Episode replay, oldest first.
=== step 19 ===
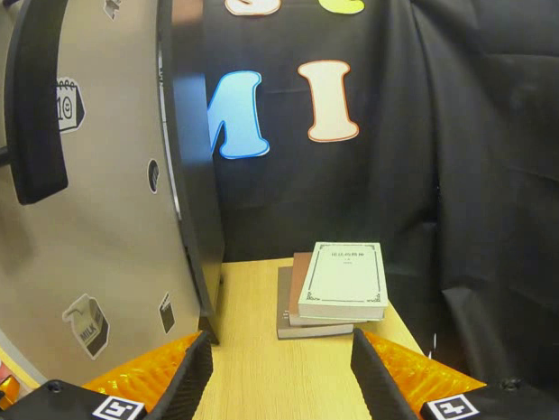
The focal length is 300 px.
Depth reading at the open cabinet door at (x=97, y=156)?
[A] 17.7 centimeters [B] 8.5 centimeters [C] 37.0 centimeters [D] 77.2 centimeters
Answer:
[A]
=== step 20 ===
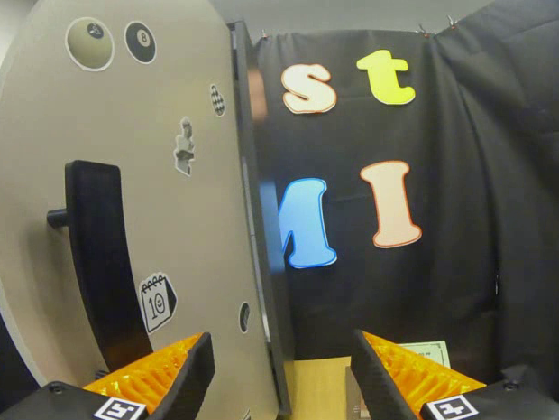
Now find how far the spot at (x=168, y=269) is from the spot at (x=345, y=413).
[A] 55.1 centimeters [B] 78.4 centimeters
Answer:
[A]
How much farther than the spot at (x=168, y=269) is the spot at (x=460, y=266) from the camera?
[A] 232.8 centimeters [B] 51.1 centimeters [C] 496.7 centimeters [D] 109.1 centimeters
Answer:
[B]
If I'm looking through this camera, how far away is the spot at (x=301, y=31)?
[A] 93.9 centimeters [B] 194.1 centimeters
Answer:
[A]
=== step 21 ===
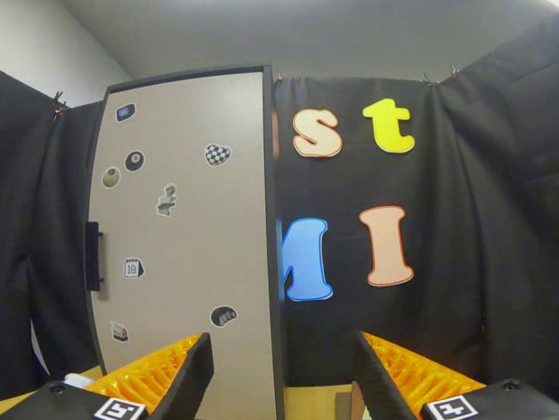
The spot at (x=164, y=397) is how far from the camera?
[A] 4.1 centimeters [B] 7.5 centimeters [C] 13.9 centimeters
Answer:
[B]
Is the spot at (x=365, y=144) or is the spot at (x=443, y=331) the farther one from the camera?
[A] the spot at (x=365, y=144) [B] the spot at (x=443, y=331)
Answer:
[A]
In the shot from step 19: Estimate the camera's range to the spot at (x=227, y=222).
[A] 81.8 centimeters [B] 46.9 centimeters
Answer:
[A]
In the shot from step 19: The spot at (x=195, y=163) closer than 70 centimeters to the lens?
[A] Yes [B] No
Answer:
[A]
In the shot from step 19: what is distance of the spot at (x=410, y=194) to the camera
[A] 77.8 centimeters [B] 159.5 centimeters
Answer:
[A]
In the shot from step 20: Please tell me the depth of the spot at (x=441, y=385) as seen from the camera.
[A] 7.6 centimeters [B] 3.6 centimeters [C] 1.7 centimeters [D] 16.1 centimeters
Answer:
[A]
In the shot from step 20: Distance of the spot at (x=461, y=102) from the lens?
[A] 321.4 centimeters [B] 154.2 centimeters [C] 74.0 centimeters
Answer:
[C]
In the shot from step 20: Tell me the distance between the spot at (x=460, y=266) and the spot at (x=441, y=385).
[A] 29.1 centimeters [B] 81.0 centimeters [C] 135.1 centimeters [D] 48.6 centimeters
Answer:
[B]
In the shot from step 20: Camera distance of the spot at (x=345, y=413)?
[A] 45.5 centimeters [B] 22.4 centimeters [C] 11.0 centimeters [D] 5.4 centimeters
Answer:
[A]
